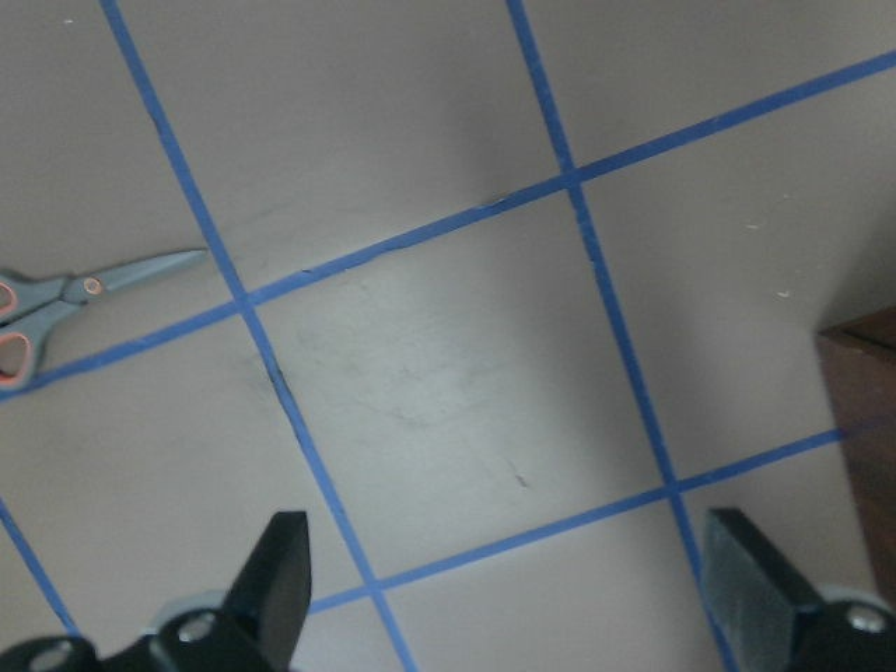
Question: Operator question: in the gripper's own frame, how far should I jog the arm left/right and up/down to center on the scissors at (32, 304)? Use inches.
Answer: left 11.9 inches, up 2.0 inches

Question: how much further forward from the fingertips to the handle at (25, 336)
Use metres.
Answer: approximately 0.293 metres

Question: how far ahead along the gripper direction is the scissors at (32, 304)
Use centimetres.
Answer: approximately 29.4 centimetres

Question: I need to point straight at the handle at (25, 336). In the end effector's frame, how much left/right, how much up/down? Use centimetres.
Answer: left 30.8 centimetres, up 2.7 centimetres

